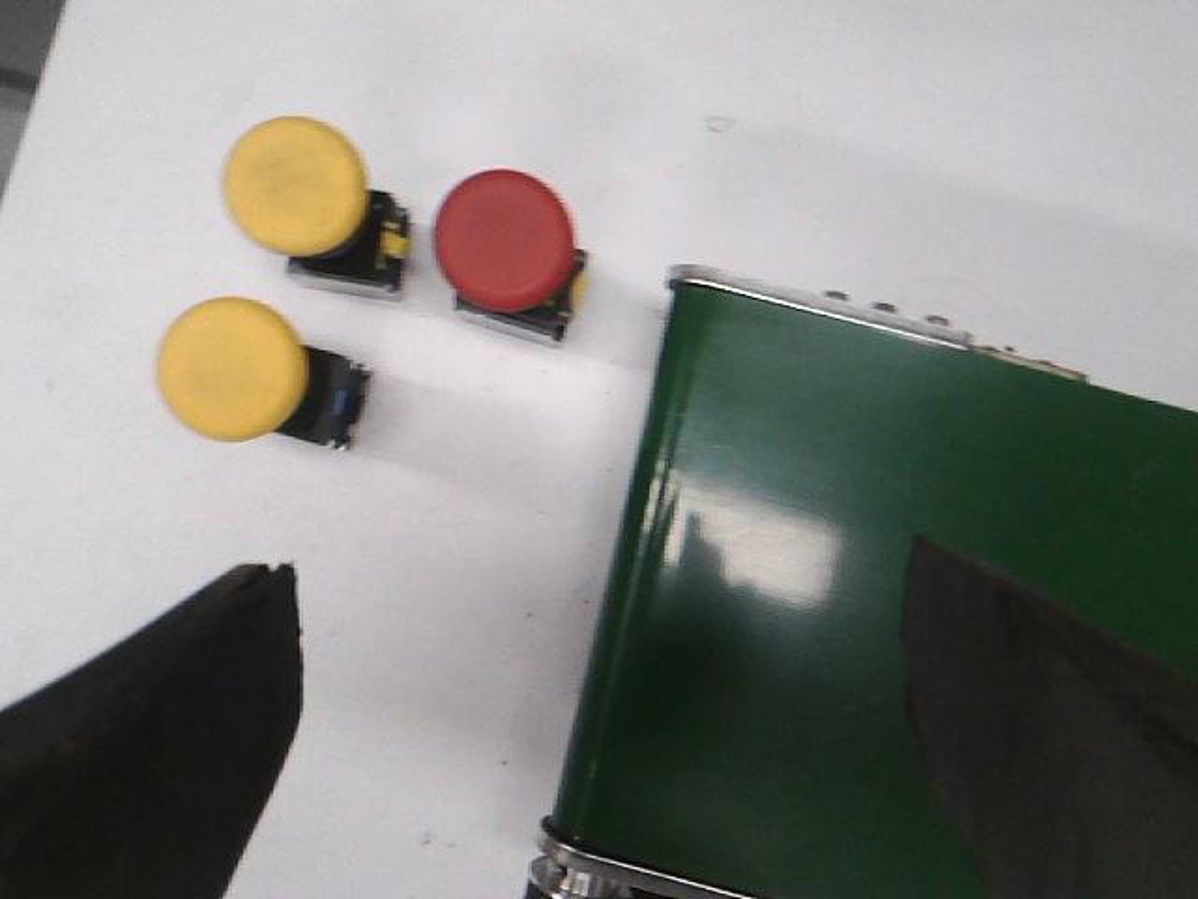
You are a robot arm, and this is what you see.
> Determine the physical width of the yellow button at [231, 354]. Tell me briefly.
Looks like 38mm.
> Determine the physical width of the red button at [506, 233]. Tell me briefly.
Looks like 37mm.
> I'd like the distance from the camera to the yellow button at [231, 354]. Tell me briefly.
242mm or so.
